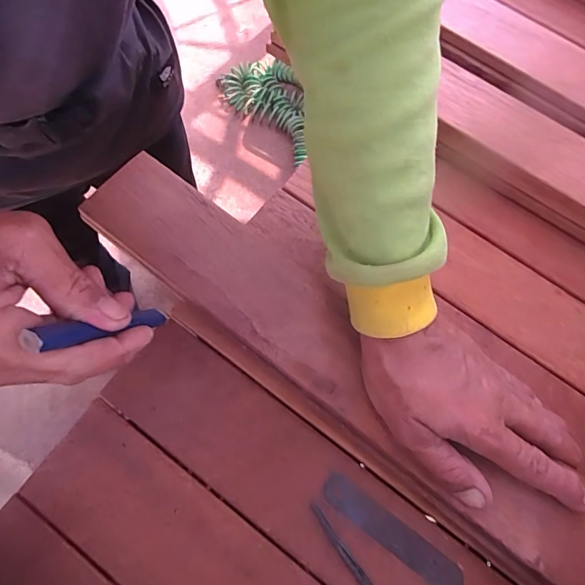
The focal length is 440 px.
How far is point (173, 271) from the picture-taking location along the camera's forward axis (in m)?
0.288

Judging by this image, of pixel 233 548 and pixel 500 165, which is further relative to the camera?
pixel 500 165

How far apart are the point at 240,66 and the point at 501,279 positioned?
131.5 cm

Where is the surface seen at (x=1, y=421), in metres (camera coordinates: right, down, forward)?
(-0.663, 0.287, 0.993)

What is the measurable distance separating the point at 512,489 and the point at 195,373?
8.10 inches

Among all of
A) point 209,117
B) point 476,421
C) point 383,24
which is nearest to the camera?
point 383,24

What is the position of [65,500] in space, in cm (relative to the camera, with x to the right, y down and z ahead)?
(-13.3, 11.9, 26.2)

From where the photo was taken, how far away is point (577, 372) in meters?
0.334

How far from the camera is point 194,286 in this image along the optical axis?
0.288 metres

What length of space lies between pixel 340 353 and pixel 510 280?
0.159 metres

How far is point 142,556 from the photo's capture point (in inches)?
10.36

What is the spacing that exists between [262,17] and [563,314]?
1.548 meters

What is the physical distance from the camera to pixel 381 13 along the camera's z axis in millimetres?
183

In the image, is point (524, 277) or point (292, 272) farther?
point (524, 277)

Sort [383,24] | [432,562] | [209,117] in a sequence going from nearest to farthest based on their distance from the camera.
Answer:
[383,24] → [432,562] → [209,117]

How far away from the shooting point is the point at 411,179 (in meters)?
0.226

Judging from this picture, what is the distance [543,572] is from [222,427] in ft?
0.650

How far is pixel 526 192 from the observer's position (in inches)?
13.99

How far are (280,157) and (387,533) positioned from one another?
1199mm

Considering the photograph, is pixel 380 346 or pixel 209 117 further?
pixel 209 117

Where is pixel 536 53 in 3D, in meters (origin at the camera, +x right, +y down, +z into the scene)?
(0.211, -0.210, 0.370)

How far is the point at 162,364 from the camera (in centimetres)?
29.0

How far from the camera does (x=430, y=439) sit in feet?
0.843
